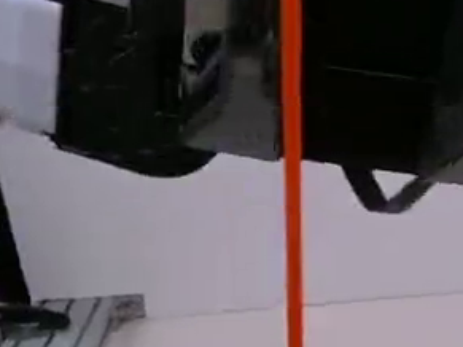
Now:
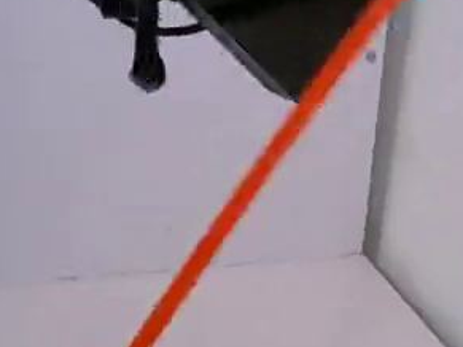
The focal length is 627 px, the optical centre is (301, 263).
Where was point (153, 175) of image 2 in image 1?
[349, 207]
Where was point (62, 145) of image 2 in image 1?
[264, 182]
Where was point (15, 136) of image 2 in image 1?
[222, 175]
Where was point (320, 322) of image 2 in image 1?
out of view
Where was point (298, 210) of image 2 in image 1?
out of view
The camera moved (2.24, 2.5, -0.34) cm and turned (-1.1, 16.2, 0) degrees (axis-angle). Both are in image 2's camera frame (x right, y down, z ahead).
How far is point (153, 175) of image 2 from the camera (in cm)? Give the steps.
Same point in image 1: (349, 207)
Lens distortion: small
Without the rotation = (349, 207) rotated by (1.1, -16.2, 0) degrees = (170, 194)
Disparity in y = 194 - 175 = 19 px
Pixels from centre = 194 - 263 = -69 px
Depth = (focal length * move down - pixels from centre * move ahead) / disparity = (627 * 2.5 - (-69) * (-0.34)) / 19 = (1567.5 - 23.46) / 19 = 1544.04 / 19 = 81.3 cm
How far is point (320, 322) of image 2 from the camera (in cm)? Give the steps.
Same point in image 1: out of view, so can't triangulate
Depth by eye ~ 79.9 cm
